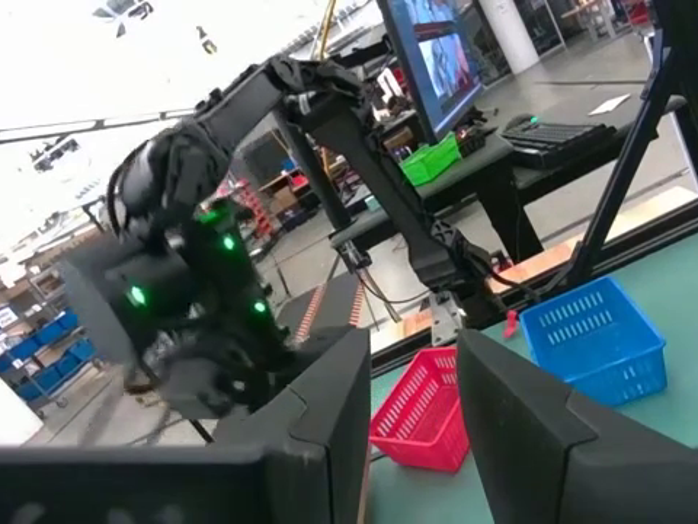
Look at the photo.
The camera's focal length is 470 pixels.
> how about the surface at (668, 214), is it farther than 1000 millimetres from the camera
Yes or no?
No.
> Which of the surface at (74, 366) and the surface at (663, 300) is at the front, depth-wise? Reply in plain English.
For the surface at (74, 366) versus the surface at (663, 300), closer to the camera is the surface at (663, 300).
> Guess how far the surface at (39, 179) is from the lens. Report lengths in millimeters. Roughly is fine. Reply in plain English.
As far as I can tell, the surface at (39, 179) is 4466 millimetres from the camera.
> By how much does the camera's distance to the surface at (12, 181) exceed its distance to the surface at (461, 141)? Report lengths in millimeters. Roughly is fine. Reply in plain English.
Relative to the camera, the surface at (12, 181) is deeper than the surface at (461, 141) by 3243 millimetres.
> Quick one: depth of the surface at (573, 351)? Report lengths in millimeters. Roughly is fine. Reply in plain English.
The scene depth at the surface at (573, 351) is 532 millimetres.
> what is distance between the surface at (663, 300) and the surface at (74, 366)
Report lengths in millimeters. Roughly is fine. Reply in plain English.
Between the surface at (663, 300) and the surface at (74, 366), the distance is 5249 millimetres.
> Between the surface at (668, 214) and the surface at (573, 351), what's the distance? Report lengths in millimeters. Roughly is fine. Reply in plain English.
Measured in 3D, the distance from the surface at (668, 214) to the surface at (573, 351) is 258 millimetres.
